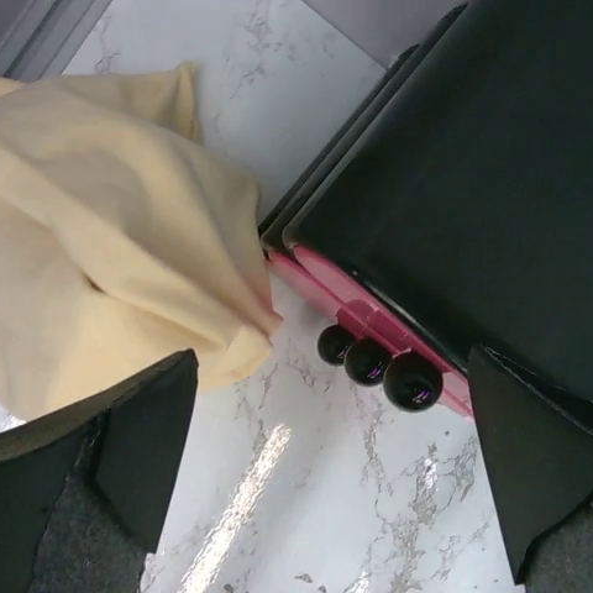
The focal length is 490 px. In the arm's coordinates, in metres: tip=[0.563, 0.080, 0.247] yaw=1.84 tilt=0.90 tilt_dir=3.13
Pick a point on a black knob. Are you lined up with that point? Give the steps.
Black knob: at (412, 379)
Going straight down, the gripper lands at: (259, 328)
Gap right in the picture ≈ 0.066 m
Gap up in the picture ≈ -0.024 m
Picture right, in the arm's axes = (cos(yaw), sin(yaw)) = (cos(1.84), sin(1.84)) = (-0.266, 0.964)
Picture up, in the arm's axes = (-sin(yaw), cos(yaw)) = (-0.964, -0.266)
Move = gap right × picture right + gap up × picture up = 0.066 × (-0.266, 0.964) + (-0.024) × (-0.964, -0.266) = (0.006, 0.070) m
New position = tip + move = (0.563, 0.080) + (0.006, 0.070) = (0.569, 0.150) m
Distance to move = √(0.006² + 0.070²) = 0.070 m
Lined up (within 0.02 m)? 0.070 ≥ 0.02, so no
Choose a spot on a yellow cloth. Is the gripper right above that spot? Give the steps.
Yellow cloth: at (96, 247)
Going straight down, the gripper lands at: (259, 328)
Gap right in the picture ≈ -0.076 m
Gap up in the picture ≈ 0.040 m
Picture right, in the arm's axes = (cos(yaw), sin(yaw)) = (cos(1.84), sin(1.84)) = (-0.266, 0.964)
Picture up, in the arm's axes = (-sin(yaw), cos(yaw)) = (-0.964, -0.266)
Move = gap right × picture right + gap up × picture up = -0.076 × (-0.266, 0.964) + 0.040 × (-0.964, -0.266) = (-0.018, -0.084) m
New position = tip + move = (0.563, 0.080) + (-0.018, -0.084) = (0.545, -0.004) m
Distance to move = √((-0.018)² + (-0.084)²) = 0.086 m
Lined up (within 0.02 m)? 0.086 ≥ 0.02, so no
